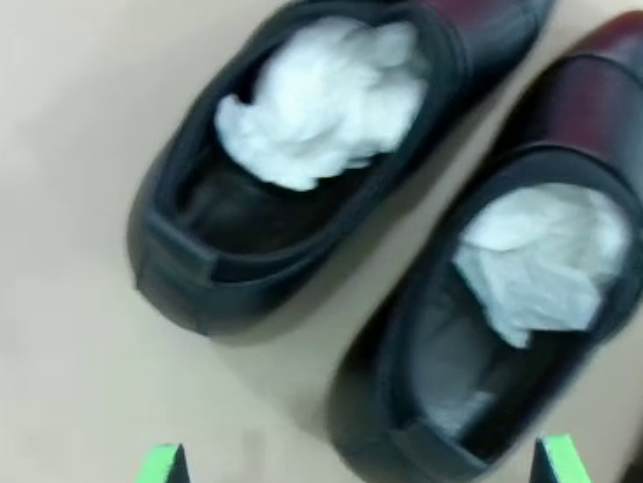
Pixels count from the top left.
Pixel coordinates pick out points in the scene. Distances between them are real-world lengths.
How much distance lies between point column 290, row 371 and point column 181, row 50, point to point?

15.9 cm

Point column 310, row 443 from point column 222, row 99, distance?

14.5 cm

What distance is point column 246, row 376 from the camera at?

26.5 cm

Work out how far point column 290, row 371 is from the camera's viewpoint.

26.7 cm

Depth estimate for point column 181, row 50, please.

29.2 cm

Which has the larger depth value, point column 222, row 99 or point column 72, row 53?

point column 72, row 53

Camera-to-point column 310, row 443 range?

26.2 cm

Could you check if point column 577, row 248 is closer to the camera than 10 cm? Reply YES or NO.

NO

